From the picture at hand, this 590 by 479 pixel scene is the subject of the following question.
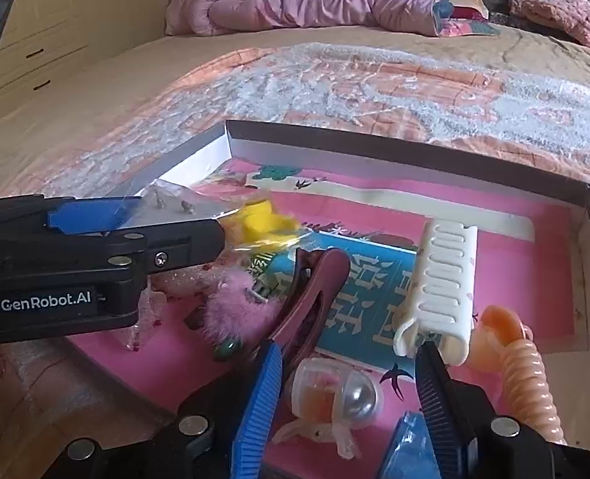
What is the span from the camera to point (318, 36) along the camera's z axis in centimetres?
99.5

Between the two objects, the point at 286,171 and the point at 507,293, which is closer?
the point at 507,293

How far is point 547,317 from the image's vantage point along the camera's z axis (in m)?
0.166

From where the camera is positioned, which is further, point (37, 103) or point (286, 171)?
point (37, 103)

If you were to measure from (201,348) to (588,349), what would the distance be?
18.7 centimetres

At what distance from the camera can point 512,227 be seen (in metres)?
0.227

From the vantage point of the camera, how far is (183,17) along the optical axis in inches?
54.96

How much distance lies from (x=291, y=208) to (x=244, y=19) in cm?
124.4

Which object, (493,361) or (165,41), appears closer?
(493,361)

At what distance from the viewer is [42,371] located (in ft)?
0.564

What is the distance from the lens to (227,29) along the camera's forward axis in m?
1.325

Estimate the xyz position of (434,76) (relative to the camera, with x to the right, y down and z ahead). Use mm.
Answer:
(202, -247, 522)

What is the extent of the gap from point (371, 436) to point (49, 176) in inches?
17.04

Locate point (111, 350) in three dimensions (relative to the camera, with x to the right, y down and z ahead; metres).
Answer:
(-0.097, 0.055, 0.180)

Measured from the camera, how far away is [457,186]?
9.94 inches

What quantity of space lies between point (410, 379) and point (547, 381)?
59 millimetres

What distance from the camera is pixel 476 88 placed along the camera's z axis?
48.5cm
